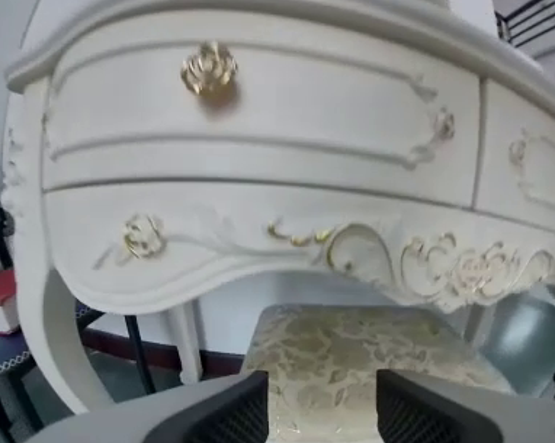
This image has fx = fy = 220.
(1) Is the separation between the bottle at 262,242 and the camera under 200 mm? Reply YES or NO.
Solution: I can't find the bottle in this picture.
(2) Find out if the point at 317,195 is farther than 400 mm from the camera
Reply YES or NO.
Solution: NO.
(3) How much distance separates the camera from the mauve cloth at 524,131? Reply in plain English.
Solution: I can't find the mauve cloth in this picture.
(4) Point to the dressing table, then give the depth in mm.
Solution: 292,196, 145 mm
